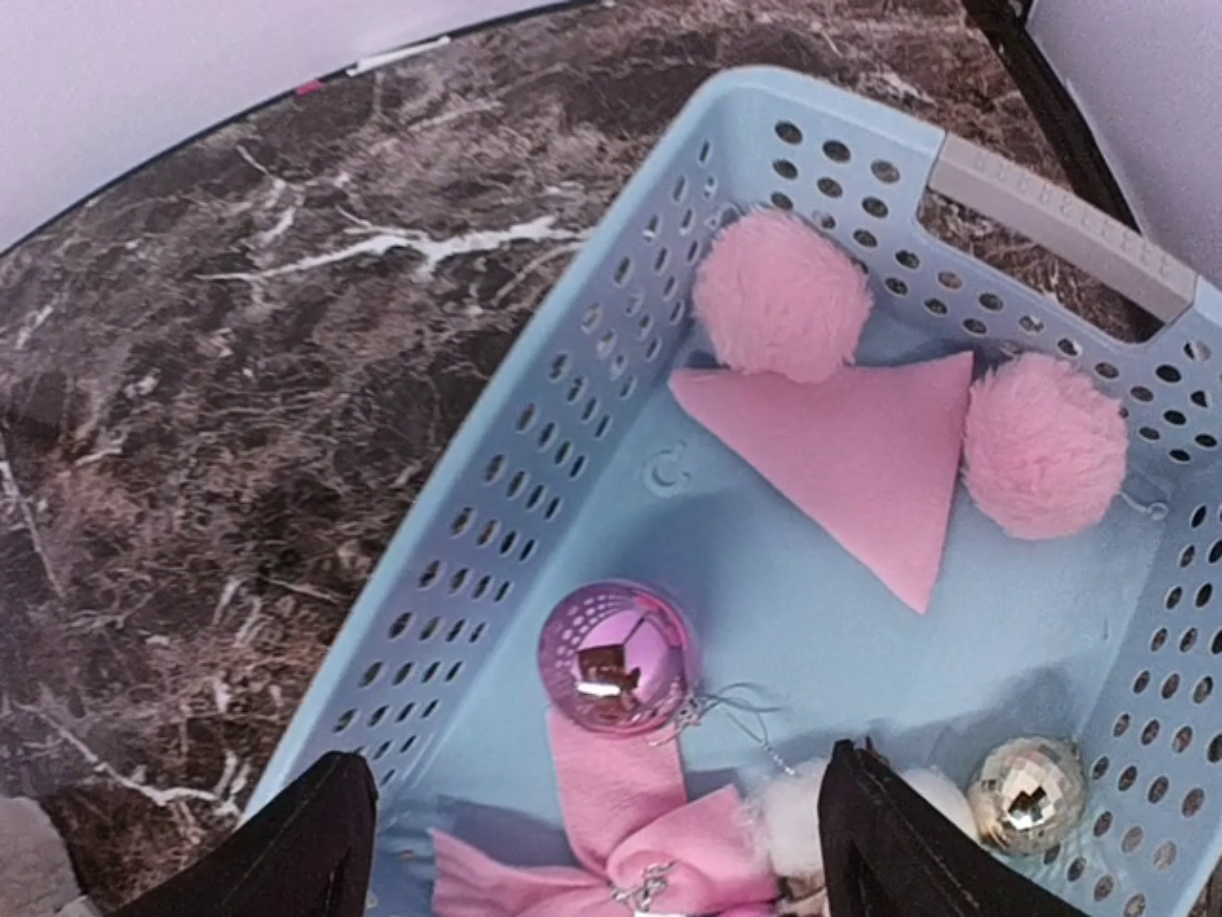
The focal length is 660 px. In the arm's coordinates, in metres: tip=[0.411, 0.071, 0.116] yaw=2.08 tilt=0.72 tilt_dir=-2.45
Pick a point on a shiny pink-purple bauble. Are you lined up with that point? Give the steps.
Shiny pink-purple bauble: at (617, 648)
Where the gripper would land, going straight down: (644, 724)
Offset right in the image ≈ -0.007 m
Offset up in the image ≈ 0.021 m
Image right, in the arm's axes = (cos(yaw), sin(yaw)) = (cos(2.08), sin(2.08)) = (-0.487, 0.873)
Image up, in the arm's axes = (-sin(yaw), cos(yaw)) = (-0.873, -0.487)
Move = offset right · image right + offset up · image up = -0.007 · (-0.487, 0.873) + 0.021 · (-0.873, -0.487) = (-0.015, -0.016) m
Goal = tip + move = (0.411, 0.071) + (-0.015, -0.016) = (0.396, 0.055) m
Length of the move = √((-0.015)² + (-0.016)²) = 0.022 m
Lined up (within 0.02 m)? 0.022 ≥ 0.02, so no
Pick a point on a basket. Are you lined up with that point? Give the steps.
Basket: at (575, 478)
Where the gripper would land, going straight down: (644, 724)
Offset right in the image ≈ -0.021 m
Offset up in the image ≈ 0.073 m
Image right, in the arm's axes = (cos(yaw), sin(yaw)) = (cos(2.08), sin(2.08)) = (-0.487, 0.873)
Image up, in the arm's axes = (-sin(yaw), cos(yaw)) = (-0.873, -0.487)
Move = offset right · image right + offset up · image up = -0.021 · (-0.487, 0.873) + 0.073 · (-0.873, -0.487) = (-0.054, -0.054) m
Goal = tip + move = (0.411, 0.071) + (-0.054, -0.054) = (0.357, 0.017) m
Length of the move = √((-0.054)² + (-0.054)²) = 0.076 m
Lined up (within 0.02 m)? 0.076 ≥ 0.02, so no
